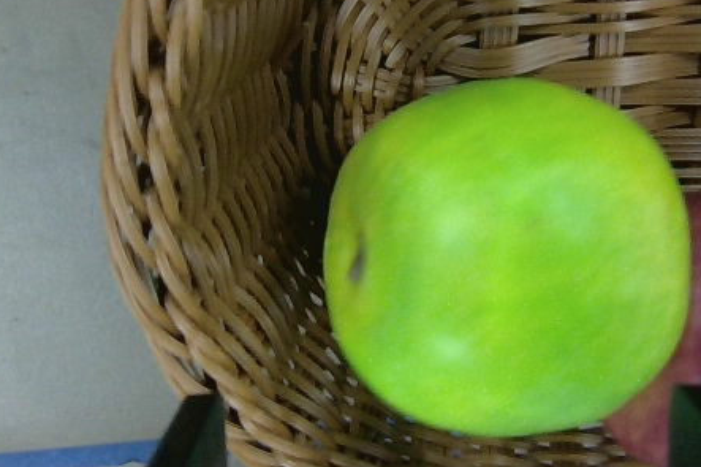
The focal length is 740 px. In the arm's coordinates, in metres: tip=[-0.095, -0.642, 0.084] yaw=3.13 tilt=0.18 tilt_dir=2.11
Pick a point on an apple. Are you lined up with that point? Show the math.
Apple: pixel (508, 239)
Spot straight below the gripper: (441, 405)
Error right in the image ≈ 0.012 m
Error up in the image ≈ 0.042 m
Image right, in the arm's axes = (cos(yaw), sin(yaw)) = (cos(3.13), sin(3.13)) = (-1.000, 0.012)
Image up, in the arm's axes = (-sin(yaw), cos(yaw)) = (-0.012, -1.000)
Move = error right × image right + error up × image up = 0.012 × (-1.000, 0.012) + 0.042 × (-0.012, -1.000) = (-0.013, -0.042) m
Target = tip + move = (-0.095, -0.642) + (-0.013, -0.042) = (-0.108, -0.684) m
Length of the move = √((-0.013)² + (-0.042)²) = 0.044 m
Lined up (within 0.02 m)? 0.044 ≥ 0.02, so no
